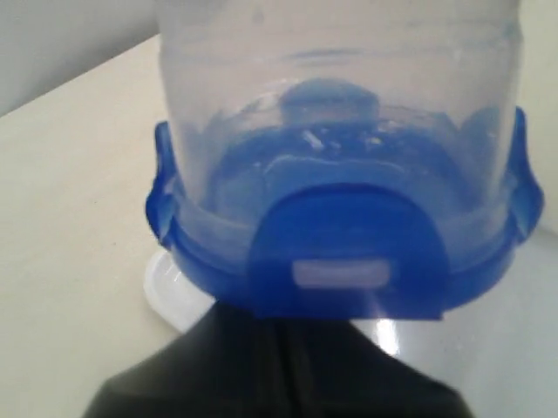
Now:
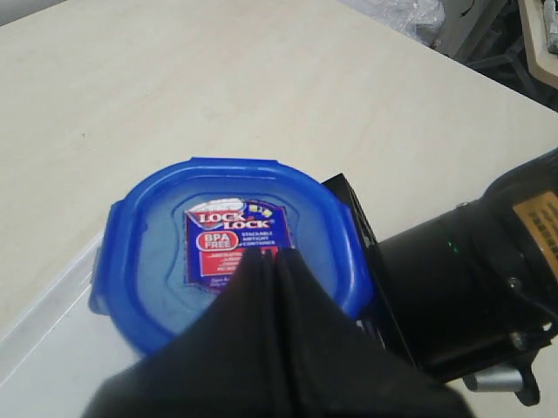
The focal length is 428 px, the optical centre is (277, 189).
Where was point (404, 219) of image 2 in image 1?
out of view
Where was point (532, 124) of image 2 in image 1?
out of view
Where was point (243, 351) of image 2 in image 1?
on the gripper
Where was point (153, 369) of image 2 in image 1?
on the gripper
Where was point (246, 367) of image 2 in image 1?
on the gripper
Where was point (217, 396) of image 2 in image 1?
on the gripper
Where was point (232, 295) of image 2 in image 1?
on the gripper
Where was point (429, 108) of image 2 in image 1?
out of view
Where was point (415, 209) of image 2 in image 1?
out of view
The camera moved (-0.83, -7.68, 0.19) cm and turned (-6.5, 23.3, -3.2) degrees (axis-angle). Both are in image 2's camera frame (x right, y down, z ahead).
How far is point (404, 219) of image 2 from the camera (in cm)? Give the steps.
Same point in image 1: out of view, so can't triangulate
Depth ~ 39.7 cm
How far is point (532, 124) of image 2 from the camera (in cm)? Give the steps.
Same point in image 1: out of view, so can't triangulate
Depth ~ 57.2 cm
